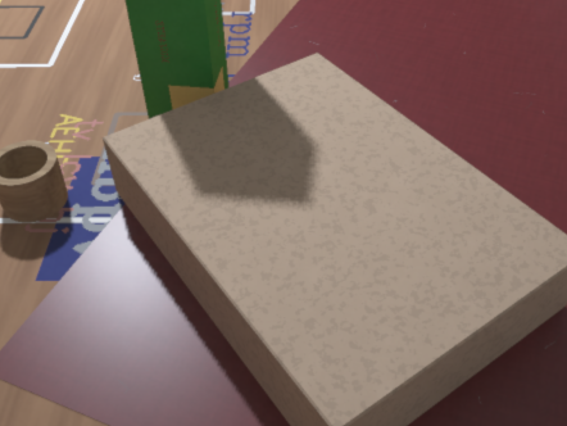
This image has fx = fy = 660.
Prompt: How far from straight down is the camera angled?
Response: ~44°

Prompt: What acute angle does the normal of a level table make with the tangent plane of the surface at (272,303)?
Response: ~90°

